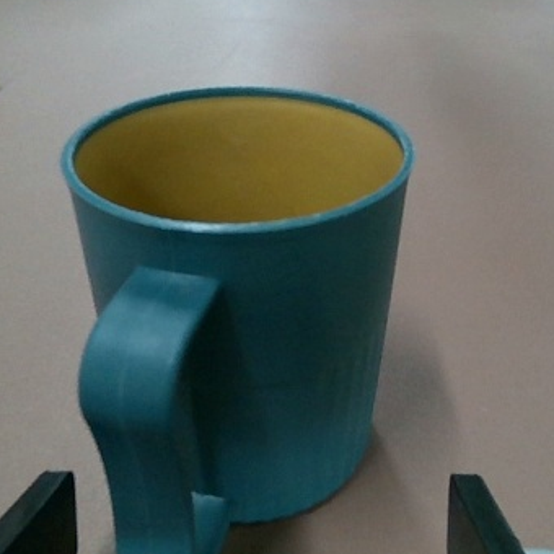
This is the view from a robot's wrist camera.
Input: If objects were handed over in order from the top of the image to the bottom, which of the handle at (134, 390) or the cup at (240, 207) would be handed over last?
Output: The handle
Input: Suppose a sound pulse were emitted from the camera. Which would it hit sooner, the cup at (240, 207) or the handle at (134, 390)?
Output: The handle
